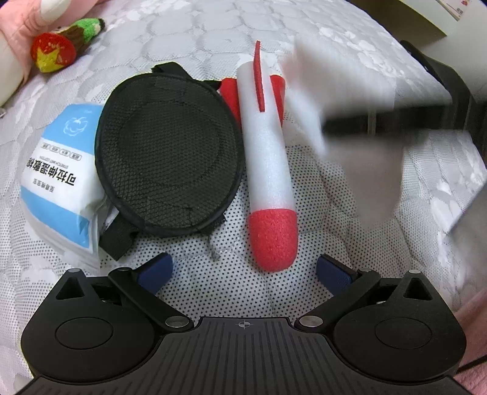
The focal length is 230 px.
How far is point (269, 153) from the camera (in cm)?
14.7
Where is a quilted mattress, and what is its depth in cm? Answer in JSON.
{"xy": [208, 36], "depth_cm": 24.1}
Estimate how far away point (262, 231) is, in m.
0.136
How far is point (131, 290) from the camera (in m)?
0.075
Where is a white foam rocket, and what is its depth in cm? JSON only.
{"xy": [273, 218], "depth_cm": 13.5}
